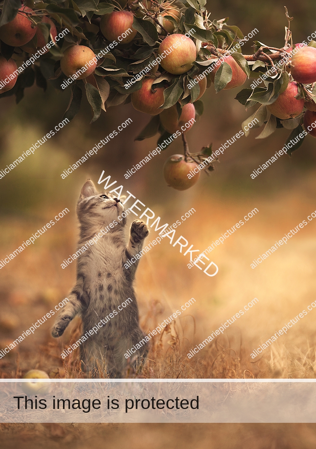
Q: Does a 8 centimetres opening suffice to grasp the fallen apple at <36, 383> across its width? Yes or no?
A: Yes.
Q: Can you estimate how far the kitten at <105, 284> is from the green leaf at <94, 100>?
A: 33.0 centimetres.
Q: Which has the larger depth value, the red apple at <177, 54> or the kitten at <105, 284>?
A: The kitten.
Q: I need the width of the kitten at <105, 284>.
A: 10.6 centimetres.
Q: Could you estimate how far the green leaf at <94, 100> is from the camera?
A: 81.0 centimetres.
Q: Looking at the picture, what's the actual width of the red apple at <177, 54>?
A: 6.4 centimetres.
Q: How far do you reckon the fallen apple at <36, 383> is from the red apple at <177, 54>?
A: 61.7 centimetres.
